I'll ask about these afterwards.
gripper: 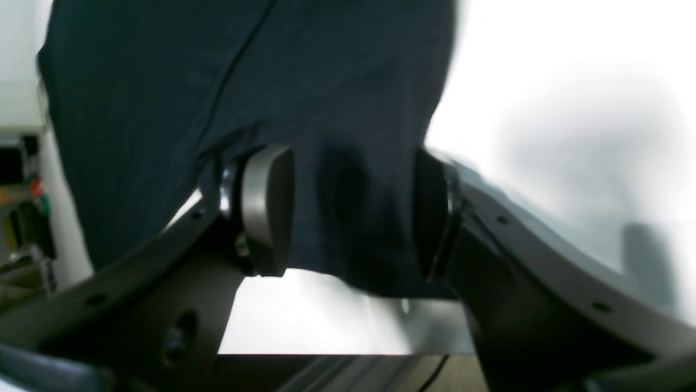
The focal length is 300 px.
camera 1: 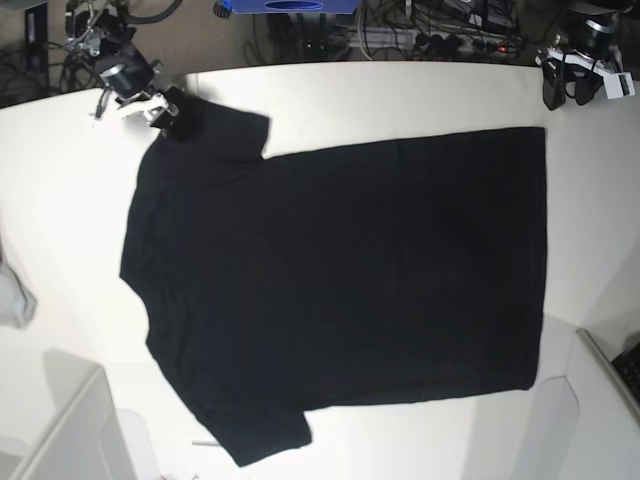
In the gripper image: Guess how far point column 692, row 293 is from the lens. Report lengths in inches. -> 3.6 inches.
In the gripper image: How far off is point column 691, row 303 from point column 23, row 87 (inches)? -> 34.7 inches.
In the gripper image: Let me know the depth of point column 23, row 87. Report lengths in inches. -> 21.5 inches.
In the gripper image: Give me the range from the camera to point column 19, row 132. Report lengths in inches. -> 21.6 inches.
